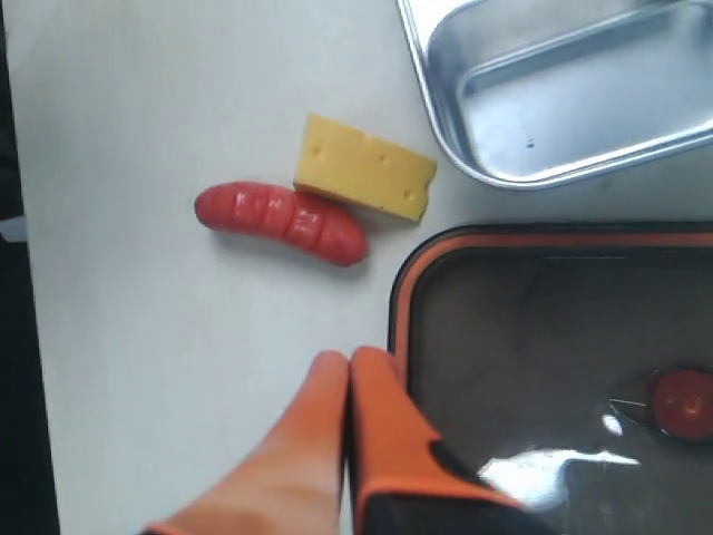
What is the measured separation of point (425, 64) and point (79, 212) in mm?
239

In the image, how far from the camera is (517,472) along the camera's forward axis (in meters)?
0.256

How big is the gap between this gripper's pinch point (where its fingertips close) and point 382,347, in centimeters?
16.2

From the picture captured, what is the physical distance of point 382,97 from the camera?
0.985 ft

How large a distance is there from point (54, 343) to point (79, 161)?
0.114m

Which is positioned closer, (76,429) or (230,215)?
(230,215)

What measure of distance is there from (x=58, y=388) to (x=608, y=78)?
0.347 m

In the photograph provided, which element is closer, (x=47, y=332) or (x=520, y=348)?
(x=520, y=348)

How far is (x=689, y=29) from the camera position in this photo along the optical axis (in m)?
0.254

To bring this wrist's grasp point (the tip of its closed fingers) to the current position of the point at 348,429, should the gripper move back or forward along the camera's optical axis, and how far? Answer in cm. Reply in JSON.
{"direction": "back", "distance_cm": 2.2}

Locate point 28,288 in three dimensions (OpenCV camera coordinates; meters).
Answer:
(-0.210, 0.027, 0.357)

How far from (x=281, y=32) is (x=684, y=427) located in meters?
0.285

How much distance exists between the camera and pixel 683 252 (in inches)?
9.70

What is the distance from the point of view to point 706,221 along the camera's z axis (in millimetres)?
241

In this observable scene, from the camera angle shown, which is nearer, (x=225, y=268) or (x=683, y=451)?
(x=683, y=451)

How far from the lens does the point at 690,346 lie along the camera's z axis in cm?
24.4

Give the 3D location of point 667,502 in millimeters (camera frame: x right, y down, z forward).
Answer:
(135, 111, 239)

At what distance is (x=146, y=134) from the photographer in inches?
13.35

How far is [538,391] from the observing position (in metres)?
0.257

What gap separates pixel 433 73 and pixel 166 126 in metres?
0.177

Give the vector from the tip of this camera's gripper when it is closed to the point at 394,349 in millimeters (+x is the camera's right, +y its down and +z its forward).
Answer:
(20, 19, 147)

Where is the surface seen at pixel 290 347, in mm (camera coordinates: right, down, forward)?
(-35, 54, 294)

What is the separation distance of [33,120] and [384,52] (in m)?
0.238

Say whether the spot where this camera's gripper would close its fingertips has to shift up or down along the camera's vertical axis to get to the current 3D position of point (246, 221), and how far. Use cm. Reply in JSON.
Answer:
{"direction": "up", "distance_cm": 4.4}

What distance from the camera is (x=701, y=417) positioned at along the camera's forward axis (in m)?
0.231
